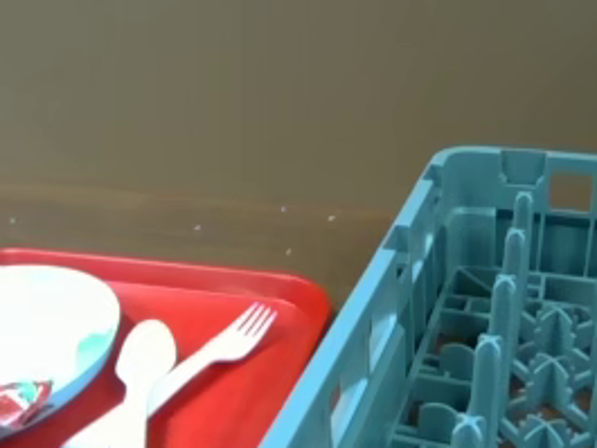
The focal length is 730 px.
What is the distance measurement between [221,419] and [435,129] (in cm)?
30.9

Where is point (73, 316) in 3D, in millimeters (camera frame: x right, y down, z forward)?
(-144, 60, 479)

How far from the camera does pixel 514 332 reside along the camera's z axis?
0.392 m

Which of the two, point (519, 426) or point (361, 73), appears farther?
point (361, 73)

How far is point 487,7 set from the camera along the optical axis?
1.778 feet

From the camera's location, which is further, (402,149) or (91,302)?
(402,149)

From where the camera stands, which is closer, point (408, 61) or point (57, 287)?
point (57, 287)

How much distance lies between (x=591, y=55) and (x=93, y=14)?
1.353 ft

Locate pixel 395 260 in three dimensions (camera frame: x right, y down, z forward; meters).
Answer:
(0.047, 0.017, 0.346)

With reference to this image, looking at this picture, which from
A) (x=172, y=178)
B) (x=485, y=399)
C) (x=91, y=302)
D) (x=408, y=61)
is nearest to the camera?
(x=485, y=399)

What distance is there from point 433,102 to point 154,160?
264 mm

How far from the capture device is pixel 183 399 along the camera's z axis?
41.0 cm

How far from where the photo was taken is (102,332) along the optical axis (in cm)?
44.9

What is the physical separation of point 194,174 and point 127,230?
0.086 meters

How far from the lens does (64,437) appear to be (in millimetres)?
387

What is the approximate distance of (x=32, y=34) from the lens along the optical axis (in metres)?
0.670

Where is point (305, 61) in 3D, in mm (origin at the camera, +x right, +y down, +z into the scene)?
(7, -132, 602)

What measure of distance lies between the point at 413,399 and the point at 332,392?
141 mm

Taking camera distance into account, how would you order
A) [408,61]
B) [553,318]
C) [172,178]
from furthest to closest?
[172,178] → [408,61] → [553,318]

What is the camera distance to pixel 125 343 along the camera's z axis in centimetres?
43.7

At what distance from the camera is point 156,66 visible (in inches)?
25.36

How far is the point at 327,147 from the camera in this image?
2.054 feet

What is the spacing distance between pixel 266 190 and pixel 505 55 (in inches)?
9.33
